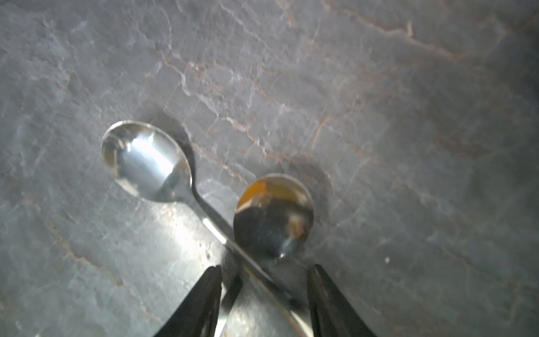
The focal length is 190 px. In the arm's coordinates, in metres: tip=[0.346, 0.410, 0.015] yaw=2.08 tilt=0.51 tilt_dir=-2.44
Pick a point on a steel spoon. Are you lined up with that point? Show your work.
Steel spoon: pixel (144, 158)
Spot straight below the gripper: (266, 271)
Error right in the picture ≈ -0.059 m
Error up in the picture ≈ 0.055 m
Picture right, in the arm's axes = (cos(yaw), sin(yaw)) = (cos(2.08), sin(2.08)) = (-0.487, 0.873)
Picture up, in the arm's axes = (-sin(yaw), cos(yaw)) = (-0.873, -0.487)
Move = error right * picture right + error up * picture up = -0.059 * (-0.487, 0.873) + 0.055 * (-0.873, -0.487) = (-0.019, -0.078) m
Goal = tip + move = (0.346, 0.410) + (-0.019, -0.078) = (0.327, 0.332) m
Length of the move = sqrt((-0.019)^2 + (-0.078)^2) = 0.080 m
Lined up (within 0.02 m)? 0.080 >= 0.02, so no
